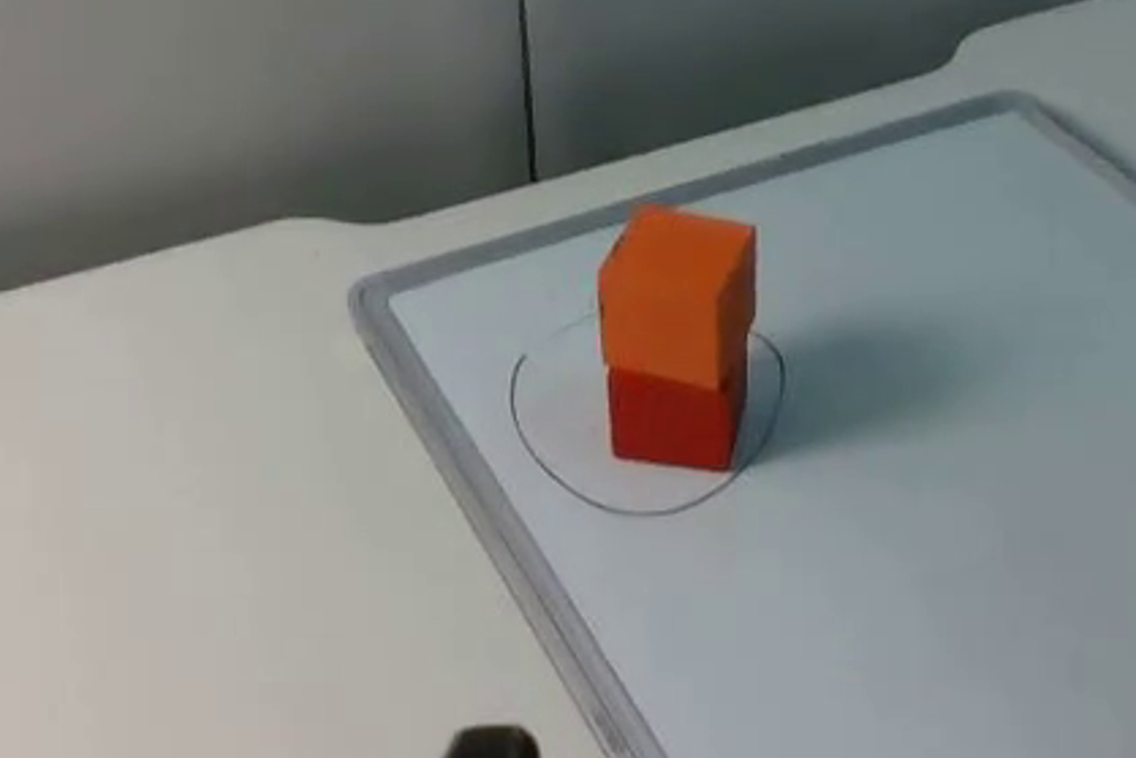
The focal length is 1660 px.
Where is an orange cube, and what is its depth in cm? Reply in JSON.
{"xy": [680, 267], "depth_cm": 64.0}
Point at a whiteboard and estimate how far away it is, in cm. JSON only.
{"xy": [1055, 666], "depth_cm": 61.2}
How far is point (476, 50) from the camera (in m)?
0.900
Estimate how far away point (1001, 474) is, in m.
0.689
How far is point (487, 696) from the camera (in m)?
0.618
